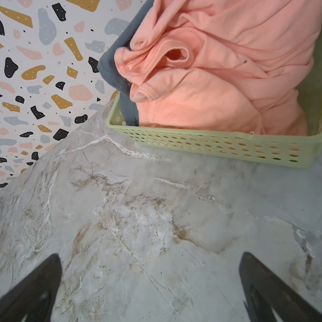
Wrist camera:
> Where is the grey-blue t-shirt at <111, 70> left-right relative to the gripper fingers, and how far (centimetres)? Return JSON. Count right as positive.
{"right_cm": -4.7}
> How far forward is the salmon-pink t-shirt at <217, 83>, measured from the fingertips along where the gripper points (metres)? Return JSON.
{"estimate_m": 0.148}
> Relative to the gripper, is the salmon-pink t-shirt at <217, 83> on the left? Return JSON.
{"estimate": false}
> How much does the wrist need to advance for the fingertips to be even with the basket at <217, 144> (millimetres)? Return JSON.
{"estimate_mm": 140}
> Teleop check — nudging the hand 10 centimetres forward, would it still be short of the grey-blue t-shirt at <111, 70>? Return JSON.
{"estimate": true}
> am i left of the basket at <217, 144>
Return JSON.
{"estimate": true}
